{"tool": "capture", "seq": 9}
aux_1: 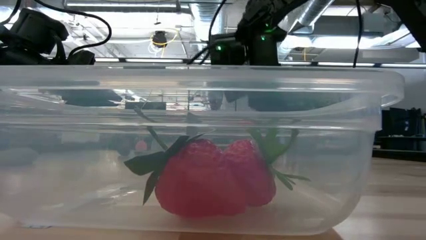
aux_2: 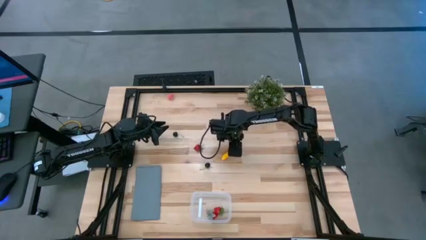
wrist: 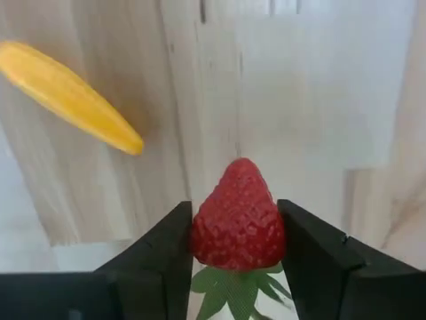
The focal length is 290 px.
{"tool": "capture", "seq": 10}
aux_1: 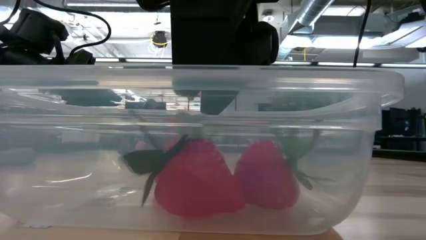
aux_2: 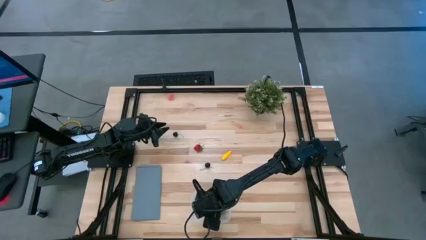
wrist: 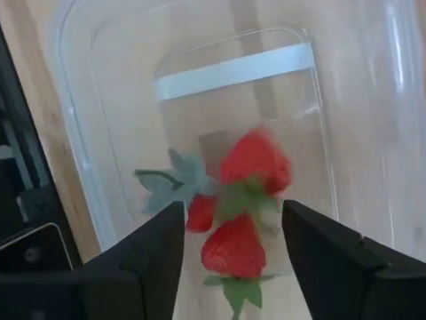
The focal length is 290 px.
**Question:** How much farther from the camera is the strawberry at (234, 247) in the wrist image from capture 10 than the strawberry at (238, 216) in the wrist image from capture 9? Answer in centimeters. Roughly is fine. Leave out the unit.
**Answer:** 5

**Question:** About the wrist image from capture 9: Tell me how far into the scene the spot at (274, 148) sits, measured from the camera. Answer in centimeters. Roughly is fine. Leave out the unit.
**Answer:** 13

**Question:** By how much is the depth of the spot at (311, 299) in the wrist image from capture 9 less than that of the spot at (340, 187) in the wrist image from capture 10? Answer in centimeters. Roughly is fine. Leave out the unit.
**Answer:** 7

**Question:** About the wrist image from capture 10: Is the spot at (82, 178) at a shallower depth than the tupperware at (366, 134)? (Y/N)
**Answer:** N

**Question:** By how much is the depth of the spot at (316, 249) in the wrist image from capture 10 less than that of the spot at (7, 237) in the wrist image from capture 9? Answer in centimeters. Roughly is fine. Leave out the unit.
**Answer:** 7

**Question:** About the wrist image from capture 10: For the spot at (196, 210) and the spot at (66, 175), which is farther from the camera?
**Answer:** spot at (66, 175)

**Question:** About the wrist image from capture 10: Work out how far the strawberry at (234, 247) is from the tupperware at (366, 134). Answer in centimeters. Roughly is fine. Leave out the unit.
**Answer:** 8

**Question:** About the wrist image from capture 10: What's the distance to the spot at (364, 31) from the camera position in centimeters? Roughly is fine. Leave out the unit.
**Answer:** 13

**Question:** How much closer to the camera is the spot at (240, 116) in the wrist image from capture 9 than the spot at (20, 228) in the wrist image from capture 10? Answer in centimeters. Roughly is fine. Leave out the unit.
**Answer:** 2

